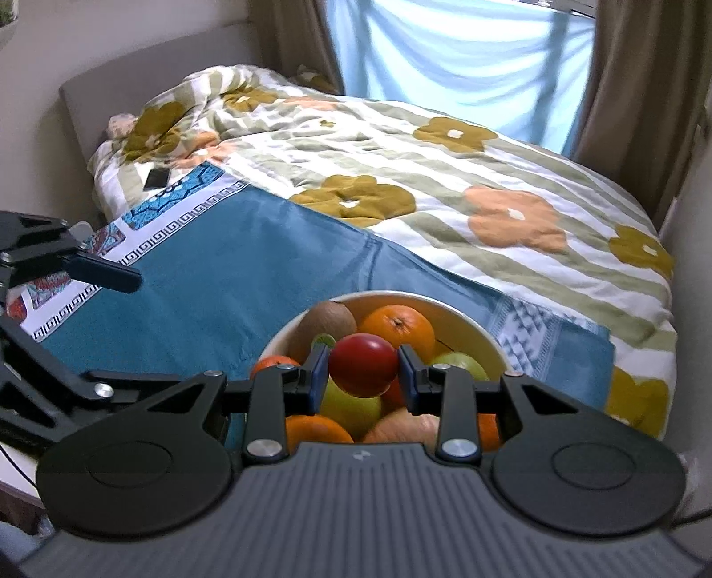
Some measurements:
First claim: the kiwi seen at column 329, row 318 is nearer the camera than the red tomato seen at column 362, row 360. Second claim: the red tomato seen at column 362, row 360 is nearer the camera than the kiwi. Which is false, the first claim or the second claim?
the first claim
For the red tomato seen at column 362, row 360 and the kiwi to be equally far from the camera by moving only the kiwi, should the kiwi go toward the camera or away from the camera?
toward the camera
